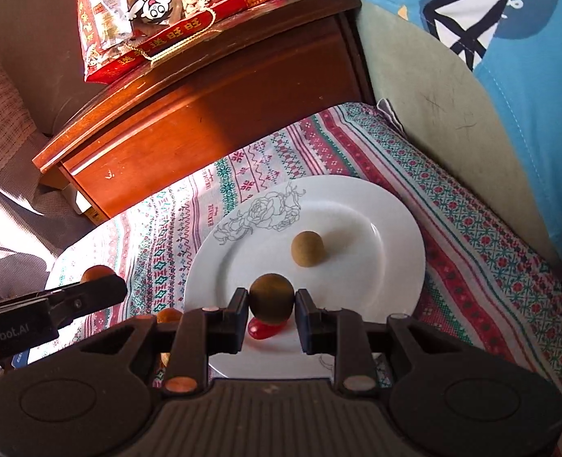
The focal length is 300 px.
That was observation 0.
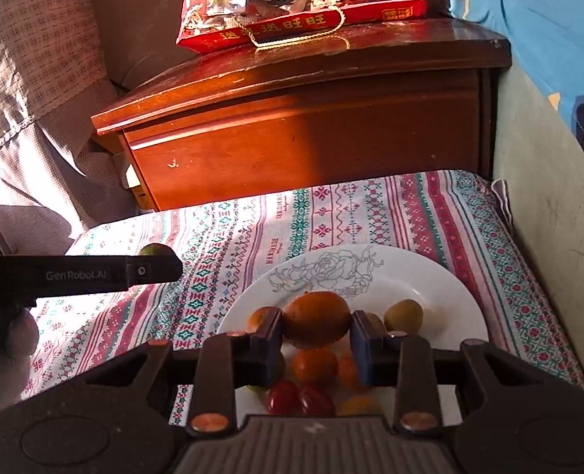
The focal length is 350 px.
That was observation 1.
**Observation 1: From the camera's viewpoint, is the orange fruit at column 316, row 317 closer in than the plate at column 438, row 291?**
yes

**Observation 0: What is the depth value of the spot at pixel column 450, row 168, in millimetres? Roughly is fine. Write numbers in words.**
two hundred sixty-one millimetres

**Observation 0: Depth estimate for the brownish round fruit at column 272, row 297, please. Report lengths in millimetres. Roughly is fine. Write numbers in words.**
one hundred thirty-nine millimetres

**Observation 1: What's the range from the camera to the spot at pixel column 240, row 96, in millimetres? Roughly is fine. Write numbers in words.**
three hundred forty-eight millimetres

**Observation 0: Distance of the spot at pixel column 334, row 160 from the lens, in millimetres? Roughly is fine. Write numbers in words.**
three hundred twenty-two millimetres

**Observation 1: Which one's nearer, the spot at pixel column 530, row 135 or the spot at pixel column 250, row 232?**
the spot at pixel column 530, row 135

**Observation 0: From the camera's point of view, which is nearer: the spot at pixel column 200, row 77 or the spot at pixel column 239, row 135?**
the spot at pixel column 200, row 77

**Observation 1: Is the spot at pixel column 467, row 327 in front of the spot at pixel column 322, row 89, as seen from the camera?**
yes

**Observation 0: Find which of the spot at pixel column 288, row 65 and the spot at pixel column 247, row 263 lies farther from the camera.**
the spot at pixel column 288, row 65

